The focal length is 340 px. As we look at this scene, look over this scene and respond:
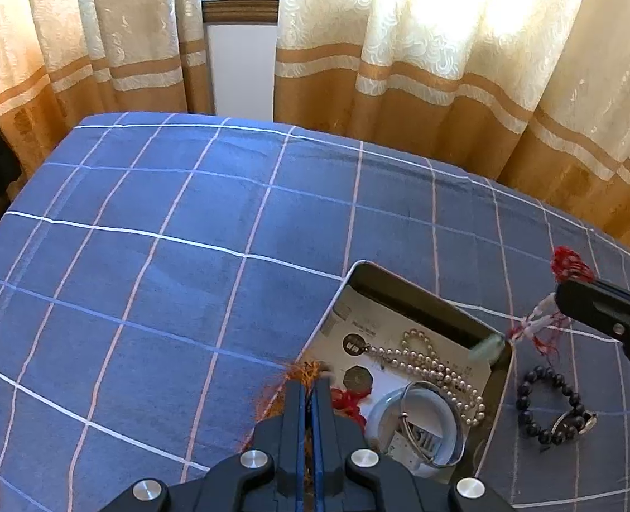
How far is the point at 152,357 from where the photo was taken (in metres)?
0.242

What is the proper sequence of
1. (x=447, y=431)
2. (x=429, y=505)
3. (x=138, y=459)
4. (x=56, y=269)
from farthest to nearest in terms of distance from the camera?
1. (x=56, y=269)
2. (x=447, y=431)
3. (x=138, y=459)
4. (x=429, y=505)

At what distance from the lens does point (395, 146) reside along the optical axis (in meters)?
0.748

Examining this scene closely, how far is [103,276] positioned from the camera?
27.8 centimetres

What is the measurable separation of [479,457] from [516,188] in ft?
2.507

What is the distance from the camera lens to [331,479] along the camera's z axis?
67 mm

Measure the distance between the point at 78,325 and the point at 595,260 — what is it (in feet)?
2.051

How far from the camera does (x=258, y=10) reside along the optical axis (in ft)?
1.973

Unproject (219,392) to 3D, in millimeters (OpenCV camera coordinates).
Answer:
(-72, 100, 234)

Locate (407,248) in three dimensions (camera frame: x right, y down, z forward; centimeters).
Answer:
(9.2, -0.9, 33.4)

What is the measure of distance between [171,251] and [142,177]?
0.123 meters

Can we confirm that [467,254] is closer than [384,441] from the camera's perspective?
No

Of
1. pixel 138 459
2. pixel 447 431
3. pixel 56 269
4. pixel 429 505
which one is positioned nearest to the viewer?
pixel 429 505

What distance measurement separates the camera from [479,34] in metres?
0.543

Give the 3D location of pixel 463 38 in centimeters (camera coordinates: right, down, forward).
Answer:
(28.1, -42.4, 51.3)

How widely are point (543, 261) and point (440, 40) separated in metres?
0.450

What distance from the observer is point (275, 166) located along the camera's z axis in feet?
1.236

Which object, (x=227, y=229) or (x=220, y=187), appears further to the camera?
(x=220, y=187)

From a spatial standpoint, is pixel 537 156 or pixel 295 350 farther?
pixel 537 156

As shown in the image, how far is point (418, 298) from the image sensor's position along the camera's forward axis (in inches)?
10.37

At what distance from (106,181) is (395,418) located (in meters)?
0.394

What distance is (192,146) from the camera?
38.8 cm

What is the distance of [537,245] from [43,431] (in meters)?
0.554
